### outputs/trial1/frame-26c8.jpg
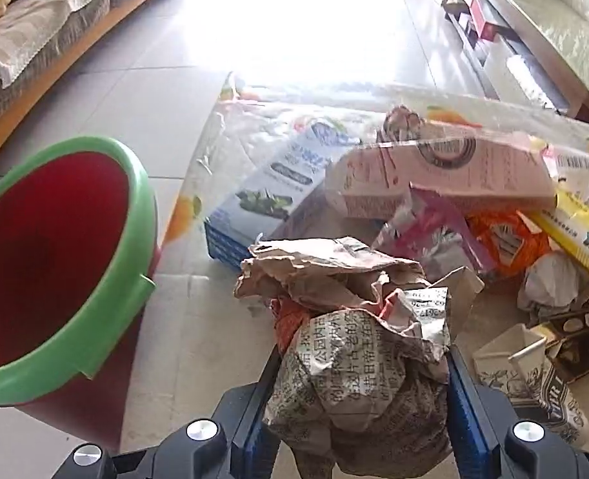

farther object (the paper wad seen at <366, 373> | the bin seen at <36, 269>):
The bin
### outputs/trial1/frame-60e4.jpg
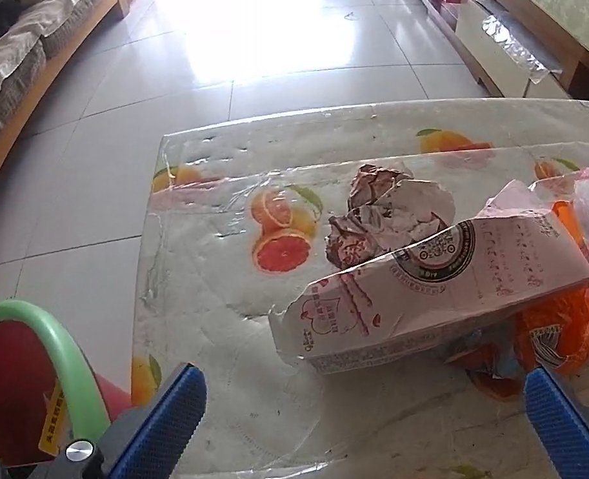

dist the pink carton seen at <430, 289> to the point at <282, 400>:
111 millimetres
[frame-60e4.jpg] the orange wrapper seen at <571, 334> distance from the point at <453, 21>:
1365 millimetres
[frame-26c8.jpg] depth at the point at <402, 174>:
257 millimetres
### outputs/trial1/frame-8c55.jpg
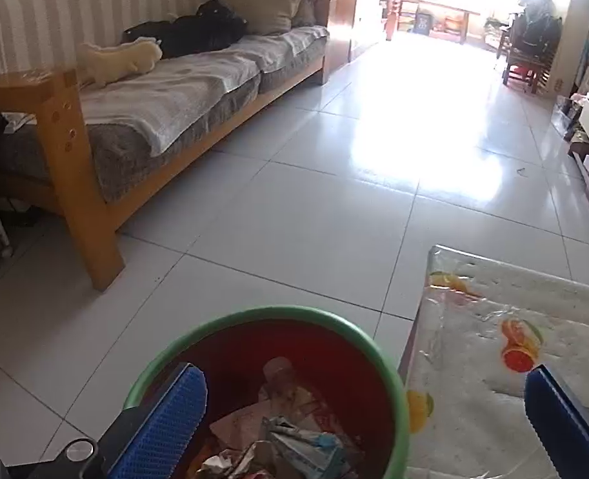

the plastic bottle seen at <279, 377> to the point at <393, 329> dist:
608 millimetres
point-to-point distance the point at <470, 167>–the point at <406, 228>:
607 millimetres
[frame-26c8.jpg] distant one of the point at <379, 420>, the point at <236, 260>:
The point at <236, 260>
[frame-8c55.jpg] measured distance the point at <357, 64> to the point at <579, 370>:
2848 millimetres
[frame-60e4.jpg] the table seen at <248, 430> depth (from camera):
212 millimetres
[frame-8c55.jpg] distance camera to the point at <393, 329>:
939 millimetres
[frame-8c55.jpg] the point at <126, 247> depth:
1165 millimetres
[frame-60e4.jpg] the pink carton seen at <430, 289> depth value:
171 millimetres
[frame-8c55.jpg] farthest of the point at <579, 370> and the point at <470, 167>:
The point at <470, 167>
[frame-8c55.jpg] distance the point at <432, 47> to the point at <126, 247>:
3771 millimetres
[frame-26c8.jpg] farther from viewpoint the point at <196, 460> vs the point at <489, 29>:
The point at <489, 29>
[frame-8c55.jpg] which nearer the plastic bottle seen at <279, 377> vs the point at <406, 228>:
The plastic bottle seen at <279, 377>
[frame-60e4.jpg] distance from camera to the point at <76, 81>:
1454 millimetres
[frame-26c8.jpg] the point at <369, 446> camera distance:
88 millimetres
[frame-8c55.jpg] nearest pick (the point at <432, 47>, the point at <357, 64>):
The point at <357, 64>
